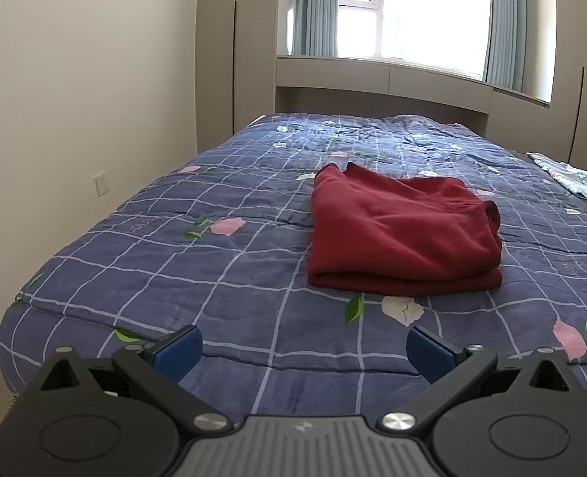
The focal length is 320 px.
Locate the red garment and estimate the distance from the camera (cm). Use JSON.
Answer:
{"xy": [401, 237], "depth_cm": 31.4}

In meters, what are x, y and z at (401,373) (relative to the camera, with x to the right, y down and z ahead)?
(0.076, 0.094, 0.202)

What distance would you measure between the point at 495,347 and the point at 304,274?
190mm

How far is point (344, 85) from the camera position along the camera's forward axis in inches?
70.80

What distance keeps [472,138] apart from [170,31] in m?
1.679

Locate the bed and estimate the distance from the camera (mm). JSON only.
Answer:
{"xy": [224, 263], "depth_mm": 328}

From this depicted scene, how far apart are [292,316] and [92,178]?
4.314 ft

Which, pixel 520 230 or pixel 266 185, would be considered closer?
pixel 520 230

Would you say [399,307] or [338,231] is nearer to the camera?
[399,307]

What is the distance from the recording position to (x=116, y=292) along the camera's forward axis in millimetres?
275

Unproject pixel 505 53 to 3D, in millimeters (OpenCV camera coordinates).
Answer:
(1599, -1442, 1750)

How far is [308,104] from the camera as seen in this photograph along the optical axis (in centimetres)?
207.8

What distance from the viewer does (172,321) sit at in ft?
0.818

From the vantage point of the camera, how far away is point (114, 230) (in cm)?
39.1

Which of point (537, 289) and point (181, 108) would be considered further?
point (181, 108)

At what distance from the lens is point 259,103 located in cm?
190.8

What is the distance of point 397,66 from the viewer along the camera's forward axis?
167.0cm

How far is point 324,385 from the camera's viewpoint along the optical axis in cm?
20.1

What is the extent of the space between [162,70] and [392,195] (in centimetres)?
165.2
